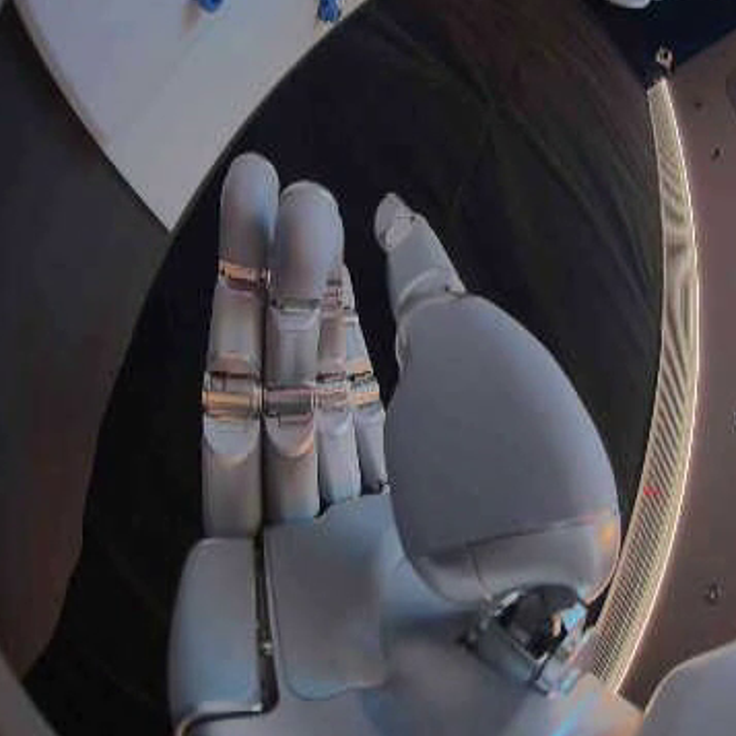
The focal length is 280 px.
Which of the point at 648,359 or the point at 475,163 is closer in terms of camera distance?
the point at 475,163

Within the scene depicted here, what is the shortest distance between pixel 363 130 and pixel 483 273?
1.345 ft

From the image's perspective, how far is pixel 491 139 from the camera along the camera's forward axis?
64.8cm

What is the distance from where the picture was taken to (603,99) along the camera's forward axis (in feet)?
2.757

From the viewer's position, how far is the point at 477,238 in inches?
25.13

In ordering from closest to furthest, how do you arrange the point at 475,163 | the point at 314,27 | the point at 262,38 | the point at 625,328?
the point at 262,38 < the point at 314,27 < the point at 475,163 < the point at 625,328

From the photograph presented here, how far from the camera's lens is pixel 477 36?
641 millimetres

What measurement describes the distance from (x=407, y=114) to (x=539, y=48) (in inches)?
35.06

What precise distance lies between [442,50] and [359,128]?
41.0 cm

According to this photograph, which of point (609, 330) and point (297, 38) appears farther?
point (609, 330)

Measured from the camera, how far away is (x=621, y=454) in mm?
809

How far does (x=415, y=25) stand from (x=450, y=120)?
0.313 m

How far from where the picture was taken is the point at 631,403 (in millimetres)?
822

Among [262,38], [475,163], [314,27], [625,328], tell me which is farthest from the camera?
[625,328]

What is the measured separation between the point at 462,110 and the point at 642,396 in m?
1.211

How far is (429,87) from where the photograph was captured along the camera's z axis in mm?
597

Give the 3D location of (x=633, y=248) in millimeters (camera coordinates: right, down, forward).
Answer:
(1205, -410, 841)

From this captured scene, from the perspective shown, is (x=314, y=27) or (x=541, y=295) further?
(x=541, y=295)

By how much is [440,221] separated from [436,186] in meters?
0.076

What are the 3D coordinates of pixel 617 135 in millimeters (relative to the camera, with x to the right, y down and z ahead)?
(1289, -959, 852)

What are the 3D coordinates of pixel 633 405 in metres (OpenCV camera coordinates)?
(1.101, 0.163, 0.827)

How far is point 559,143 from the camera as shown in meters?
0.723

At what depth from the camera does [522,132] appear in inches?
26.72
